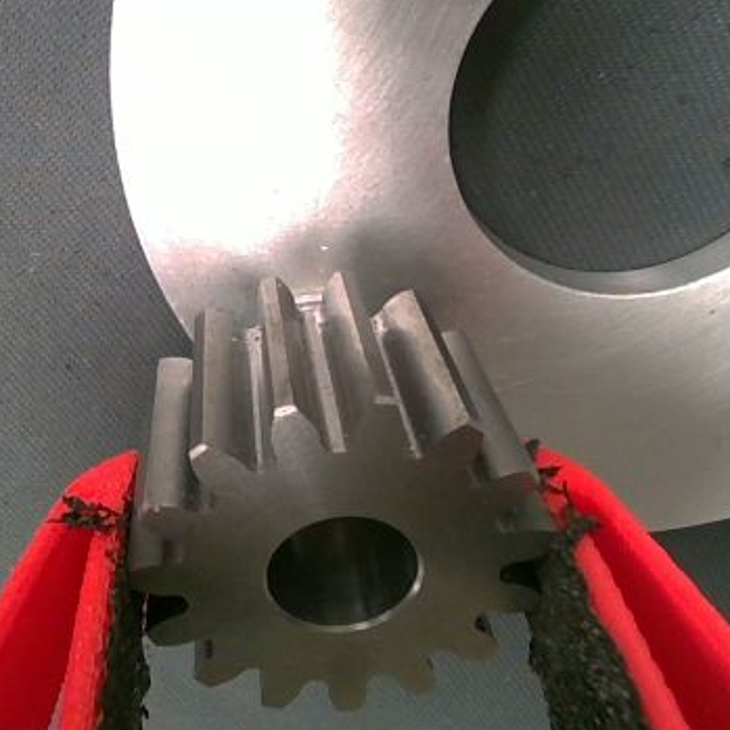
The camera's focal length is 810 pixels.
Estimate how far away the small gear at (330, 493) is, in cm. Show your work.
Physical size ≈ 4.0 cm
Endpoints: (144, 463), (551, 530)
Size in the image = sqrt((551 - 144)^2 + (530 - 463)^2) = 412 px
Distance from the camera = focal length * physical size / size in the image = 810 * 4.0 / 412 = 7.9 cm
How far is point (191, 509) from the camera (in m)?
0.08
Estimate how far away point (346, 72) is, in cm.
10.0
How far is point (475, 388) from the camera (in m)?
0.09
